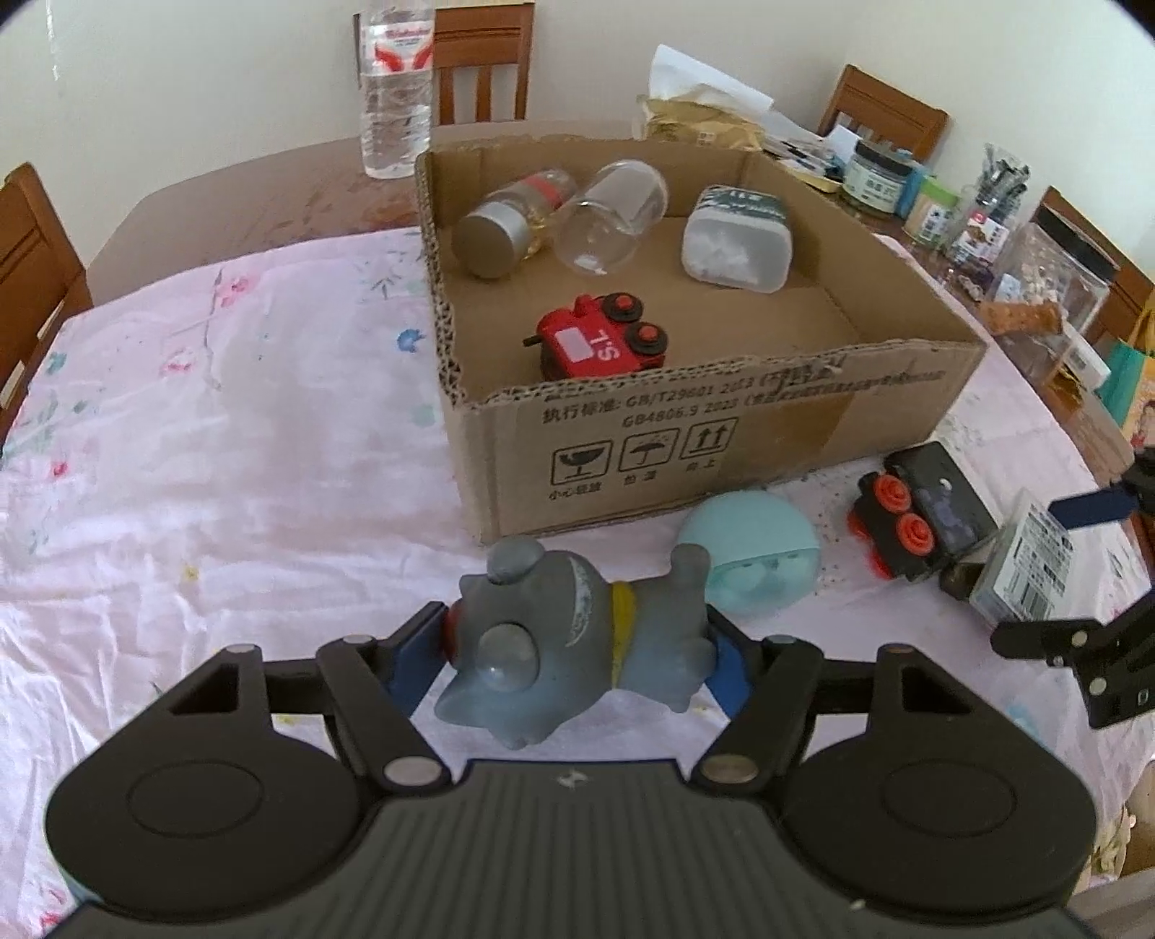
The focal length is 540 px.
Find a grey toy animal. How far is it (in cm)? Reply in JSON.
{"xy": [543, 637], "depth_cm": 11.9}
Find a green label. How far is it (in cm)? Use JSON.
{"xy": [751, 204], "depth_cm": 29.3}
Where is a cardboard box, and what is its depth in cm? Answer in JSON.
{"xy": [848, 363], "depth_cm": 17.3}
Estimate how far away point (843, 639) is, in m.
0.191
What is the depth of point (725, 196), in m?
0.301
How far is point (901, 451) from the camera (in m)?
0.247
